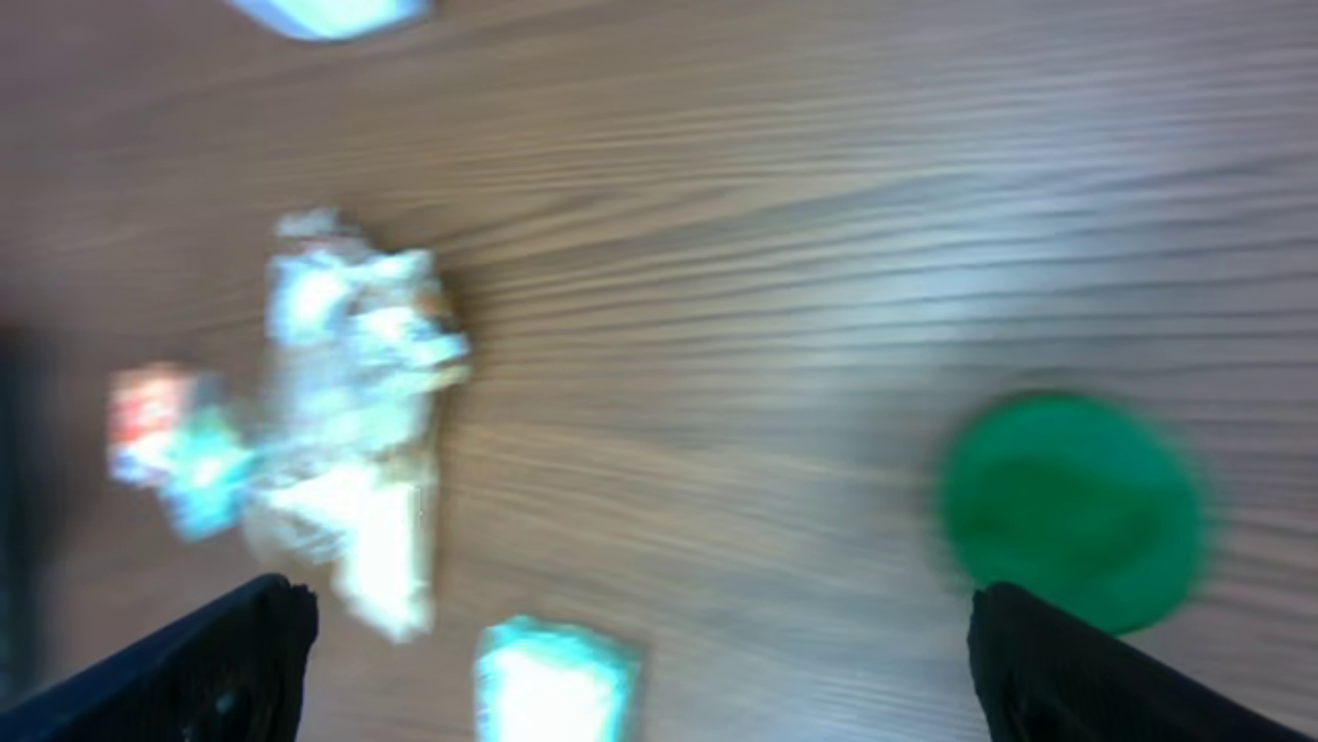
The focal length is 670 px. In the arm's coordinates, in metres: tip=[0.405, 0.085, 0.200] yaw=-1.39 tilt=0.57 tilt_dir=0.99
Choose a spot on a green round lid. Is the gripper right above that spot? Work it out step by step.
Green round lid: pixel (1067, 487)
Going straight down, the gripper lands at: (860, 431)
Gap right in the image ≈ 0.076 m
Gap up in the image ≈ -0.015 m
Image right, in the arm's axes = (cos(yaw), sin(yaw)) = (cos(-1.39), sin(-1.39)) = (0.180, -0.984)
Image up, in the arm's axes = (-sin(yaw), cos(yaw)) = (0.984, 0.180)
Move = gap right · image right + gap up · image up = 0.076 · (0.180, -0.984) + (-0.015) · (0.984, 0.180) = (-0.001, -0.077) m
New position = tip + move = (0.405, 0.085) + (-0.001, -0.077) = (0.404, 0.008) m
Length of the move = √((-0.001)² + (-0.077)²) = 0.077 m
Lined up (within 0.02 m)? 0.077 ≥ 0.02, so no
